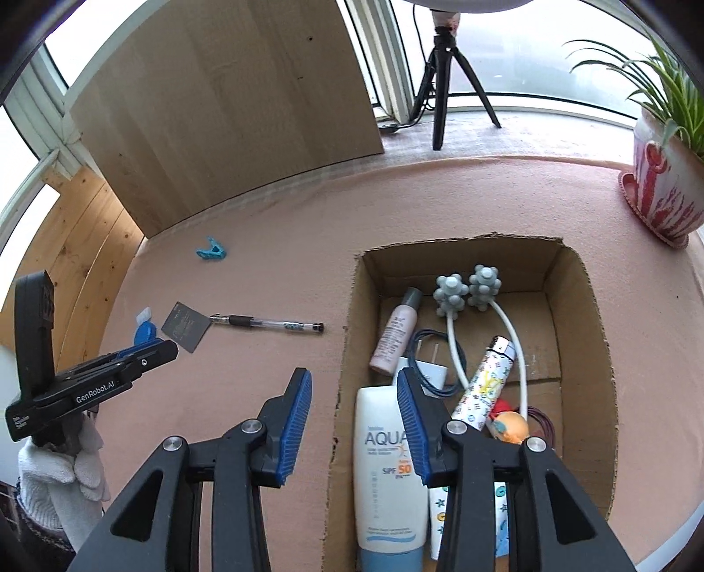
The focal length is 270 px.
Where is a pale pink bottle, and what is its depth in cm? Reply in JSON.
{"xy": [392, 344], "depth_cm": 19.5}
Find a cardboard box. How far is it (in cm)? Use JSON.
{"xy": [546, 296], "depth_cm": 19.4}
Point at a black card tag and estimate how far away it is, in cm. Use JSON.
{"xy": [184, 324], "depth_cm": 31.0}
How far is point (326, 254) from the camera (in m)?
0.29
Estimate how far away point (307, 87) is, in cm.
28.3
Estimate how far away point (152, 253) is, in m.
0.45
